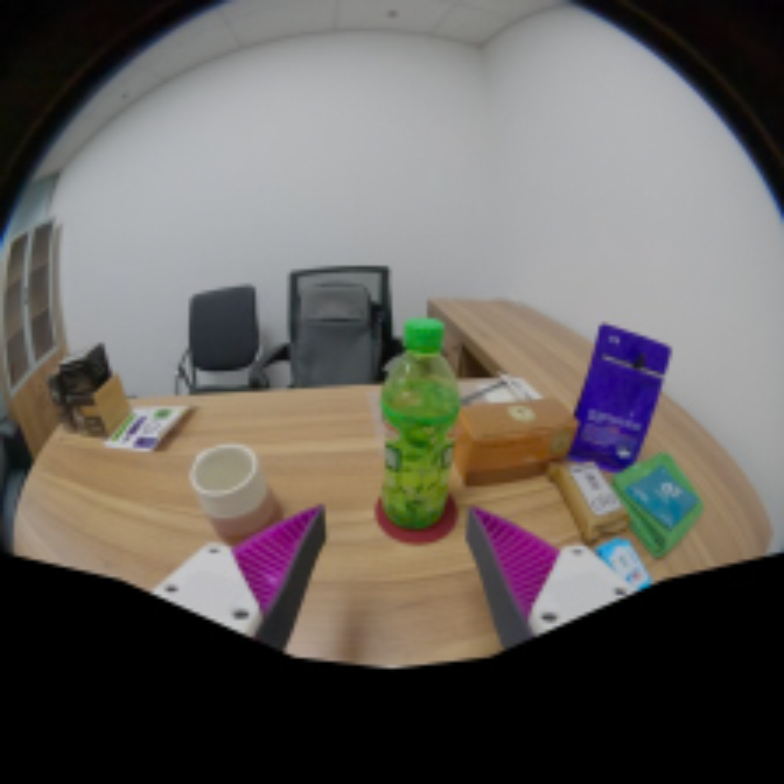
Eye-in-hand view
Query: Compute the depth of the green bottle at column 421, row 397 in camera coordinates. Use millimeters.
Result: It's 218 millimeters away.
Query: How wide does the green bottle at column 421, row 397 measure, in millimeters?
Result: Approximately 50 millimeters.
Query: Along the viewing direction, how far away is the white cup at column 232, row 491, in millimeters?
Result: About 229 millimeters from the camera.
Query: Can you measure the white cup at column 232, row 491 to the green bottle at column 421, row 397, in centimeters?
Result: Around 18.0 centimeters, point to point.
